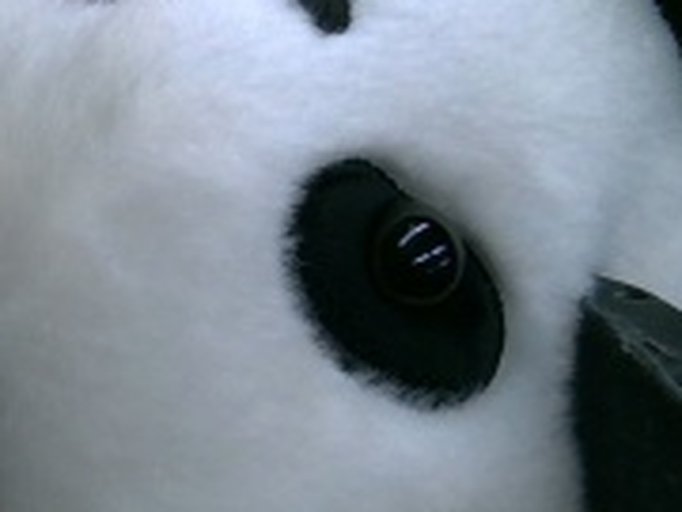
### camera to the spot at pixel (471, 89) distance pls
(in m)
0.095 m

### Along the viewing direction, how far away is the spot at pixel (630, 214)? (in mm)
96 mm

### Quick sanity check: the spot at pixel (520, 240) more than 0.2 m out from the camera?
No

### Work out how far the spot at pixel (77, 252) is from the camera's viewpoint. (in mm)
79 mm

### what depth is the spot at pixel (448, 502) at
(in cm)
8.2 cm

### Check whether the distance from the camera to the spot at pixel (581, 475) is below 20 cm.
Yes

